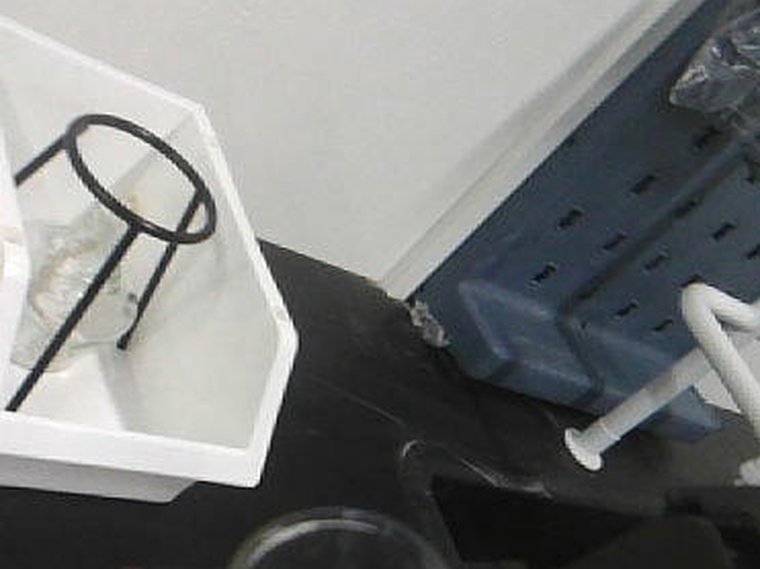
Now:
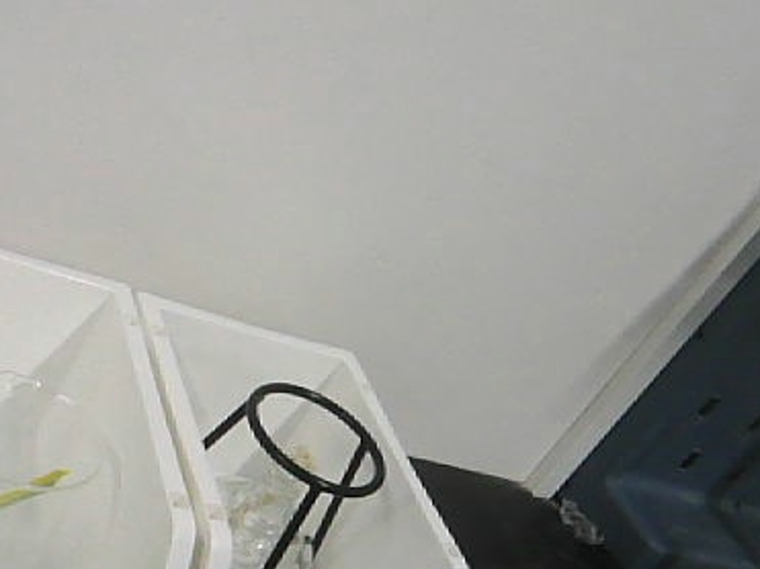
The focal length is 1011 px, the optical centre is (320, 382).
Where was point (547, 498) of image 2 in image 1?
[401, 299]
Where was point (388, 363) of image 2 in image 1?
[246, 131]
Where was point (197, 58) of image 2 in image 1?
out of view
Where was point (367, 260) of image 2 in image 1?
[230, 6]
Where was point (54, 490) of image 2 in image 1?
out of view
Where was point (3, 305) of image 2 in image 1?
out of view
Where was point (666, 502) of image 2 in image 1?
[516, 312]
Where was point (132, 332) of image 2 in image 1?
out of view
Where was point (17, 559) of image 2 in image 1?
out of view
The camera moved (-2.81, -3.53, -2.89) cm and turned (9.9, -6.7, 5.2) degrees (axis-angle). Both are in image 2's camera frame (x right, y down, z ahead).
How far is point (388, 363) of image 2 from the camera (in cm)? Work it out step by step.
In image 1: (246, 131)
Lens distortion: small
With the camera's turn undone = (246, 131) rotated by (-9.9, 6.7, -5.2) degrees = (351, 313)
Disparity in y = 313 − 363 = -50 px
Pixels from centre = 313 − 382 = -69 px
Depth = (focal length × move down − pixels from centre × move ahead) / disparity = (1011 × (-3.53) − (-69) × (-2.89)) / (-50) = (-3568.83 − 199.41) / (-50) = -3768.24 / (-50) = 75.4 cm
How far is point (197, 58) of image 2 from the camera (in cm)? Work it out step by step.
In image 1: out of view, so can't triangulate
Estimated depth ≈ 56.0 cm
